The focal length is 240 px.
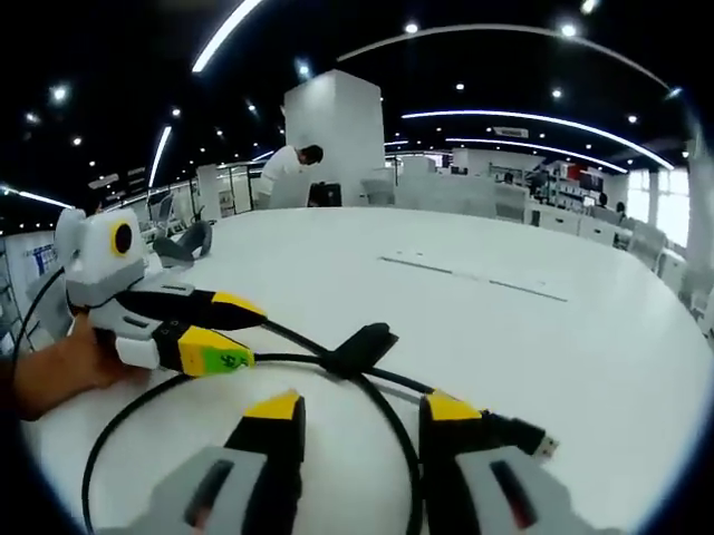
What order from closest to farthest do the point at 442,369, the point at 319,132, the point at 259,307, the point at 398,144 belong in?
1. the point at 442,369
2. the point at 259,307
3. the point at 319,132
4. the point at 398,144

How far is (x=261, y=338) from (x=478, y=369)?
18.8 centimetres

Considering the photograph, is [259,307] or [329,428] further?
[259,307]

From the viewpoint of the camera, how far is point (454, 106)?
377.3 centimetres

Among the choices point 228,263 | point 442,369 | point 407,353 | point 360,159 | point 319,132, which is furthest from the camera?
point 360,159

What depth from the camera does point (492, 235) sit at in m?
0.537

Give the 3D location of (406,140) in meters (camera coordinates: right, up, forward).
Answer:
(1.338, 4.018, 5.630)

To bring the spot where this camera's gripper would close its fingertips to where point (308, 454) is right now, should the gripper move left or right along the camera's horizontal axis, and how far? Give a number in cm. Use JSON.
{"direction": "left", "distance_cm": 3.9}

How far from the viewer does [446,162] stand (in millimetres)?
5217

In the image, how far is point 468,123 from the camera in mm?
4669

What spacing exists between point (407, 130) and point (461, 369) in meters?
6.838

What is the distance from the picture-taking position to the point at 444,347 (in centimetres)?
17.9

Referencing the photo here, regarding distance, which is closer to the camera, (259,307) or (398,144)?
(259,307)

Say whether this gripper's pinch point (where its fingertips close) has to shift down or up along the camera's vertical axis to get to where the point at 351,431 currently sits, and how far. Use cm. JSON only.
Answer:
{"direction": "down", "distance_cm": 3.0}

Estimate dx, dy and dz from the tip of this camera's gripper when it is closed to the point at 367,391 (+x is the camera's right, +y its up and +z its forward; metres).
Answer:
(-0.006, -0.017, 0.017)

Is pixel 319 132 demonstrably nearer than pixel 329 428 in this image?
No

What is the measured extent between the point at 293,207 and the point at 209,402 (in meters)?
1.651

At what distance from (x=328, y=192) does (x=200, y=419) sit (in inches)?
115.24

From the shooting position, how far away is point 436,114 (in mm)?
4153

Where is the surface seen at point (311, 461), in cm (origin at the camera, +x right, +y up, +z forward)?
(-2.5, -9.5, 9.7)

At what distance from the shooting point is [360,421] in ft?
0.402

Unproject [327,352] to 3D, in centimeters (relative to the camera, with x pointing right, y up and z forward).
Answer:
(-2.4, -5.4, 17.6)

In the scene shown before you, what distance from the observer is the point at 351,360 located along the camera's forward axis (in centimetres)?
16.5

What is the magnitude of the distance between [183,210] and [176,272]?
25.453ft

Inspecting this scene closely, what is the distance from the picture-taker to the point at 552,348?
0.152 meters

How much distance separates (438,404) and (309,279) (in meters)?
0.269

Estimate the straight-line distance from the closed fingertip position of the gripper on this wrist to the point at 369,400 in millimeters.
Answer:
22
